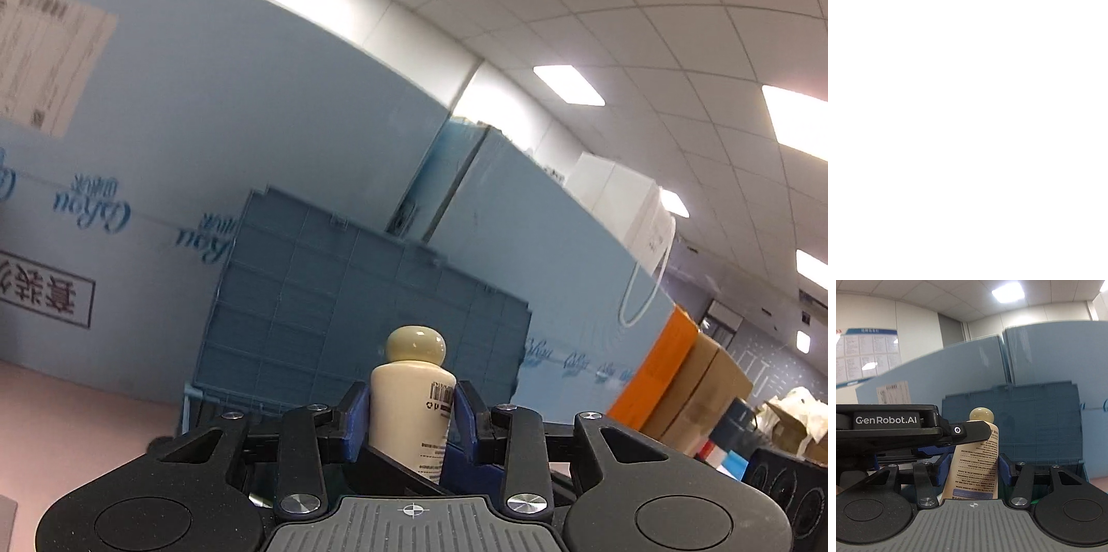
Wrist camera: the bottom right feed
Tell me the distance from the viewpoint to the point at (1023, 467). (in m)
~0.087 m.

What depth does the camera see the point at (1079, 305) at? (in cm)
~234.1 cm.

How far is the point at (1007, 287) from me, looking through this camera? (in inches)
~83.6 in.

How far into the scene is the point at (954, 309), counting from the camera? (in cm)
~287.4 cm.

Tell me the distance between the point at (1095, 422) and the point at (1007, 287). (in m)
~3.124 m.

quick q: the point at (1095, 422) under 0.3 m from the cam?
Yes.

